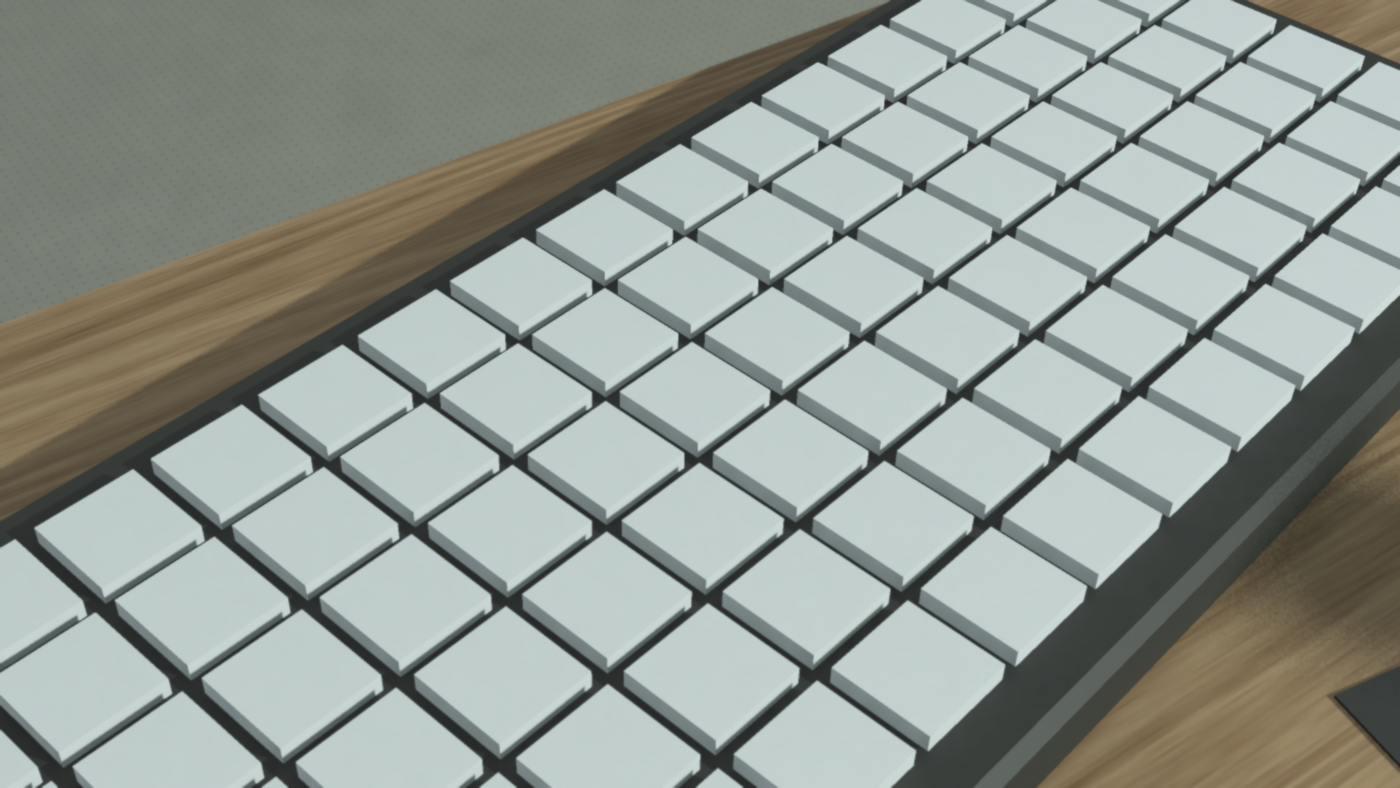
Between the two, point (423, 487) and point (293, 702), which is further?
point (423, 487)

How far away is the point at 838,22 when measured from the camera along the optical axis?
0.392 meters

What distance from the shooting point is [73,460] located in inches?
11.37

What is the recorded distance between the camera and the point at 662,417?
275 mm

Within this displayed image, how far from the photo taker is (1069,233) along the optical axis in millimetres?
311

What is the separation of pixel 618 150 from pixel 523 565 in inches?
4.92

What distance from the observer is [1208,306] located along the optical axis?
298 mm

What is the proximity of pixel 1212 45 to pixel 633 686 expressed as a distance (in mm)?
192

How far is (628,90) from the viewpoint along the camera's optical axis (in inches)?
64.64

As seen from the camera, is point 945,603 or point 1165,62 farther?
point 1165,62

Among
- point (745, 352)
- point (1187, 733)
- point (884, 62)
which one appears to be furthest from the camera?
point (884, 62)

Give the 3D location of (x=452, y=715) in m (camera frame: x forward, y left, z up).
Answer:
(0.236, 0.031, -0.041)

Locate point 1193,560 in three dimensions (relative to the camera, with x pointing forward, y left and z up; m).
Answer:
(0.260, -0.069, -0.023)

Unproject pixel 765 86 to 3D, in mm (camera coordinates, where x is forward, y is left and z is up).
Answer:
(348, -12, 58)

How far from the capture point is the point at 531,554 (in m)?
0.254

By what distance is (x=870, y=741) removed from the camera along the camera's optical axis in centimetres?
23.2

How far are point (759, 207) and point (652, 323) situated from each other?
1.41 inches

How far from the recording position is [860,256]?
30.5 cm

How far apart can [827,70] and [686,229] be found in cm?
5.4

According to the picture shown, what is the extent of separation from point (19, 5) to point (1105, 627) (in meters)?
1.670

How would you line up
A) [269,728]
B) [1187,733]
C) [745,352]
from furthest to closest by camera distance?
[745,352], [1187,733], [269,728]

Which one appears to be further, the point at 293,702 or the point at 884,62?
the point at 884,62

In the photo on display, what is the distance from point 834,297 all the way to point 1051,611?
0.231ft
